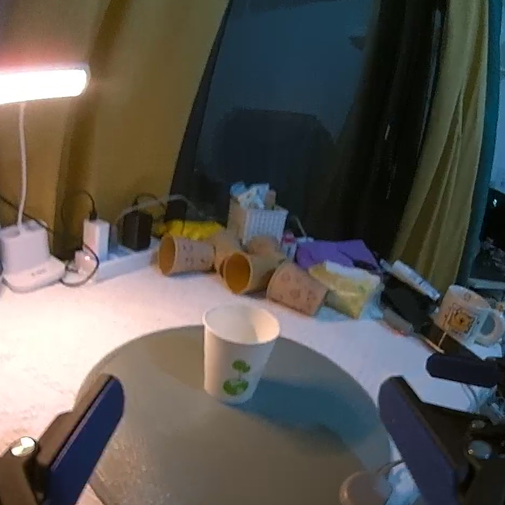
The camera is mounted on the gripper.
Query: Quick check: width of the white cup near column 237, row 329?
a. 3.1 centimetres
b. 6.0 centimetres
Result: b
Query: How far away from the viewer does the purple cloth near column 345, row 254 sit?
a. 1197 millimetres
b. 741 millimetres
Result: b
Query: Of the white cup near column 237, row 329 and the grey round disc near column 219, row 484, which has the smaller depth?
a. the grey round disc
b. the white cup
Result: a
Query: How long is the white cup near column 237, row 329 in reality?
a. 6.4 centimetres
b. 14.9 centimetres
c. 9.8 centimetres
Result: c
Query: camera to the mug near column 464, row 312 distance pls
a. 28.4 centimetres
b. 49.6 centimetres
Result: b
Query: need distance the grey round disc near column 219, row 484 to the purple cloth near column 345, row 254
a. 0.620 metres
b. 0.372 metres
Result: a
